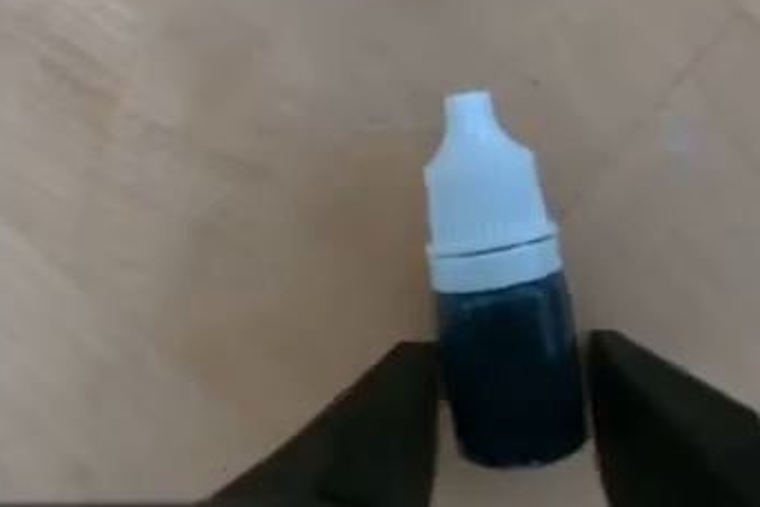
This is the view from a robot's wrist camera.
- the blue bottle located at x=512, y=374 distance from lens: 0.094m
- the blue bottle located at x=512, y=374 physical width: 0.017m
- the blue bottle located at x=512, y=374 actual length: 0.050m
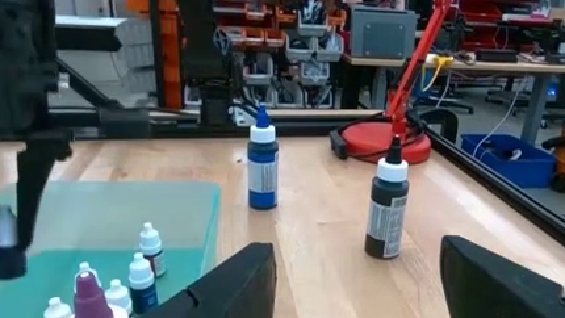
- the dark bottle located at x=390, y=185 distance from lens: 0.372m
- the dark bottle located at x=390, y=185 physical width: 0.032m
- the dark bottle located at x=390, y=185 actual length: 0.114m
